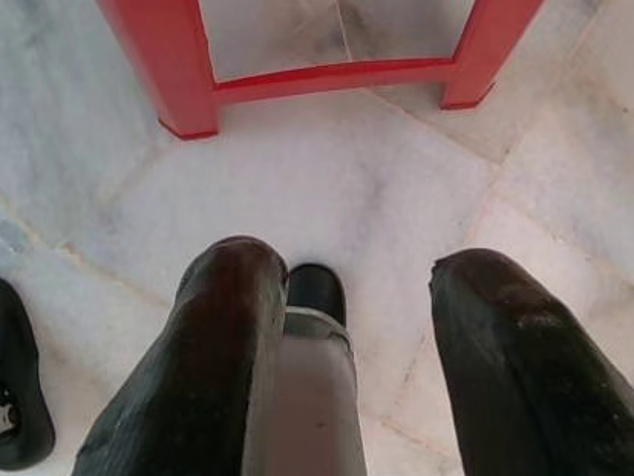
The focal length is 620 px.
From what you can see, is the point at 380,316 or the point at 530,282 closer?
the point at 530,282

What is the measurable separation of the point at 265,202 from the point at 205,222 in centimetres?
6.5

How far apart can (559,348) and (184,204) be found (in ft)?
1.96

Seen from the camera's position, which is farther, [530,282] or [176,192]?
[176,192]

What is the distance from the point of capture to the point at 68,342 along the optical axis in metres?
0.64

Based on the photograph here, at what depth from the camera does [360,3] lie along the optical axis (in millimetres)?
645

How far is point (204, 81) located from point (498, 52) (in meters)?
0.23

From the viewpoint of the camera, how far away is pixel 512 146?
0.65 meters

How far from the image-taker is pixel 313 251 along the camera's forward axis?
2.116 ft

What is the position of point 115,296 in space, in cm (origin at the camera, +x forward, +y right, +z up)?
(63.9, -21.0, -6.0)

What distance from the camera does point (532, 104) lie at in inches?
25.60

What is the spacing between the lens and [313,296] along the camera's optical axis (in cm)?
60.5

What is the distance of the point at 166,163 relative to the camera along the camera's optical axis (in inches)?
25.09

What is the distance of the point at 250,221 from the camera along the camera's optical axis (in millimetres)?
642

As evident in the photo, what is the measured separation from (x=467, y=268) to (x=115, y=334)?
60.5 centimetres

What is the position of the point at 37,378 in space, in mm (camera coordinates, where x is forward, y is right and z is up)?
(633, -288, -144)

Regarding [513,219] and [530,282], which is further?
[513,219]

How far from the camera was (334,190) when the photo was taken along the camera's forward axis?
64.4 cm

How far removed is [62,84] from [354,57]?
0.995ft

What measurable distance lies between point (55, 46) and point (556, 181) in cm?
54.2

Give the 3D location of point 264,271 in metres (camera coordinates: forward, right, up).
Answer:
(0.095, -0.008, -0.005)
